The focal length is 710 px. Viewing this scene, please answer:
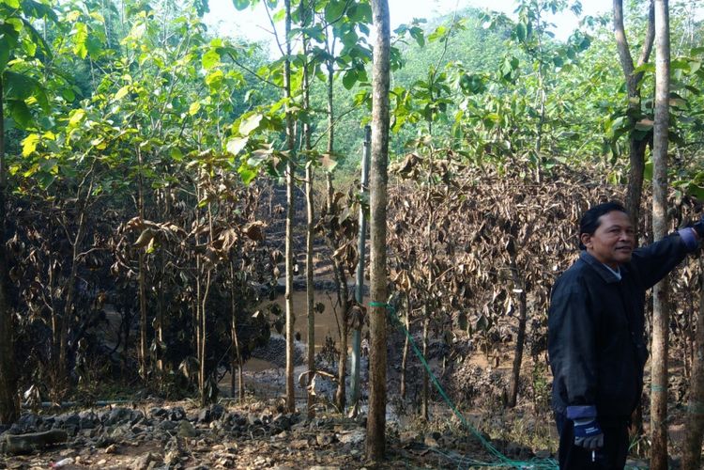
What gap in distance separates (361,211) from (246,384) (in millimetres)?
5328

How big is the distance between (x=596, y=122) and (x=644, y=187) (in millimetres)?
2673

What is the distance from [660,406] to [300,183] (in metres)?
3.21

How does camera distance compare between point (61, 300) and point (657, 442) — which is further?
point (61, 300)

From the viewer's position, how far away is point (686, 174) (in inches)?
229

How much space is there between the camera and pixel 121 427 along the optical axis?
4.98 metres

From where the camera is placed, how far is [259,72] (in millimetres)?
5723

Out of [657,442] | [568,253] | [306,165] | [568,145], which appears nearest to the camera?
[657,442]

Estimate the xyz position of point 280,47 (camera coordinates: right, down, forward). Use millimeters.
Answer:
(-536, -1397, 5297)

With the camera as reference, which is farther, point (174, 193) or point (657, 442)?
point (174, 193)

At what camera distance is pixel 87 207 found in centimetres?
728

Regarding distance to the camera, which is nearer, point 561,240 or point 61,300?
point 561,240

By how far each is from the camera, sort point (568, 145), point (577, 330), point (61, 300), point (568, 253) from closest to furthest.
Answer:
point (577, 330)
point (568, 253)
point (61, 300)
point (568, 145)

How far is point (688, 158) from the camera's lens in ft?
21.1

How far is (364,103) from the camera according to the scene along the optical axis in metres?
6.25

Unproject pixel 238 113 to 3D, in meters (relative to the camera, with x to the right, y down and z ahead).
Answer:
(-4.12, -4.43, 25.86)

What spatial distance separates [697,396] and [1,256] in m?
4.55

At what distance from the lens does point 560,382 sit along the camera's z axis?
9.25 ft

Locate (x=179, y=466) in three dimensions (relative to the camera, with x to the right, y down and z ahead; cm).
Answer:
(-99, 133, 407)

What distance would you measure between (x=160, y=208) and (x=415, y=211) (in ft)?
10.3

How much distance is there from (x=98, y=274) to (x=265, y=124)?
19.9 feet

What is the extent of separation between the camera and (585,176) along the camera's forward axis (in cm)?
778

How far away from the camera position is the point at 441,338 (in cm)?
1232
